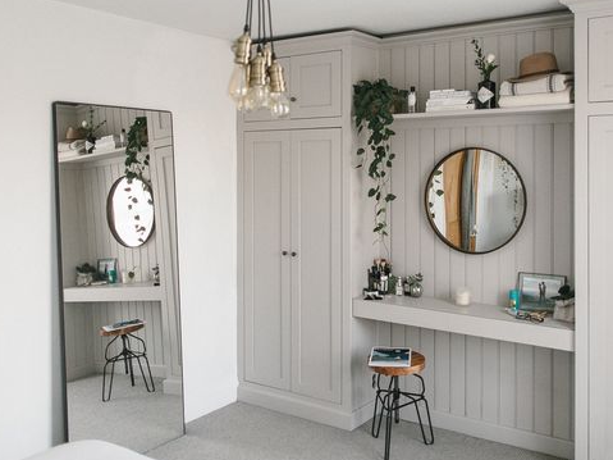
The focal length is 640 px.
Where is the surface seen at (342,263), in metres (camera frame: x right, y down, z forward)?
(0.23, 0.21, 4.04)

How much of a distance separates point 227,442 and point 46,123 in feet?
6.86

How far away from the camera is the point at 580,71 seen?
10.1ft

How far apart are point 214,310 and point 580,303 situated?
2364 mm

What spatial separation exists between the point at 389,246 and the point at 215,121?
4.76 feet

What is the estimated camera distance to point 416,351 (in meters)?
4.11

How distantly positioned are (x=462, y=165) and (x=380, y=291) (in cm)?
95

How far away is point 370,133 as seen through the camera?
4.04 metres

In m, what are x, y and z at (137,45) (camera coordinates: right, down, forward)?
(-1.00, -1.09, 3.81)

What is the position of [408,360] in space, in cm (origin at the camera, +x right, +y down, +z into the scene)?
(59, 74, 364)

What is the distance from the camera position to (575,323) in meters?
3.20

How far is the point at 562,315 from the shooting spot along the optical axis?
3375 millimetres

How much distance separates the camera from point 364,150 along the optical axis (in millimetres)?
3999

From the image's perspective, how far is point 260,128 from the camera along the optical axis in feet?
14.3

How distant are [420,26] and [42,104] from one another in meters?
2.18

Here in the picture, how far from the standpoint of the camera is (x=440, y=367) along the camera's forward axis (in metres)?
4.06

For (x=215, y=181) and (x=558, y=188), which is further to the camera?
(x=215, y=181)

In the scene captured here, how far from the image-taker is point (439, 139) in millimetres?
3931

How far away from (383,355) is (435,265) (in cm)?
68
